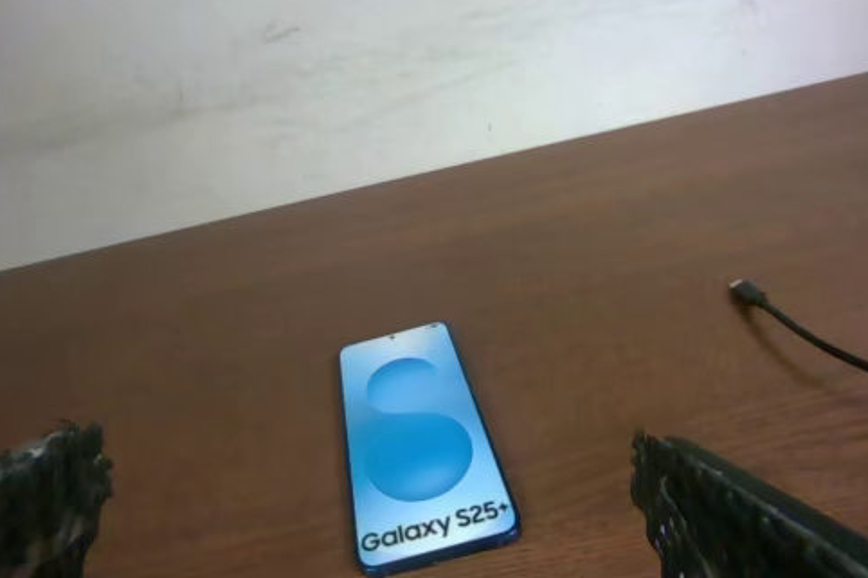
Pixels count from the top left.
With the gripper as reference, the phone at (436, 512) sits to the right.
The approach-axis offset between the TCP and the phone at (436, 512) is 12.1 cm.
